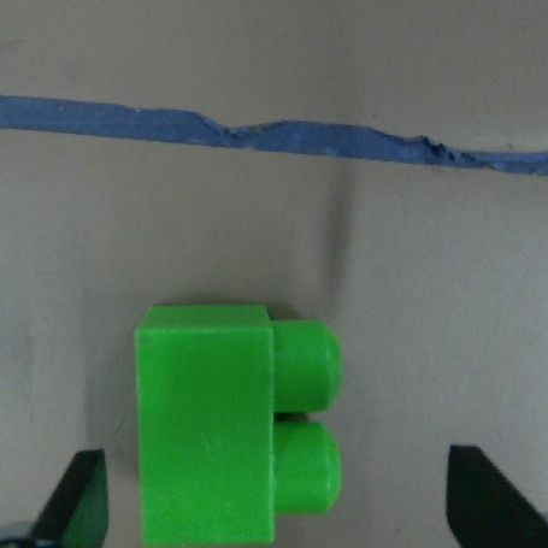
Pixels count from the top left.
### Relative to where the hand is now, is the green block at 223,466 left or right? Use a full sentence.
With respect to the fingers, the green block at 223,466 is located on the left.

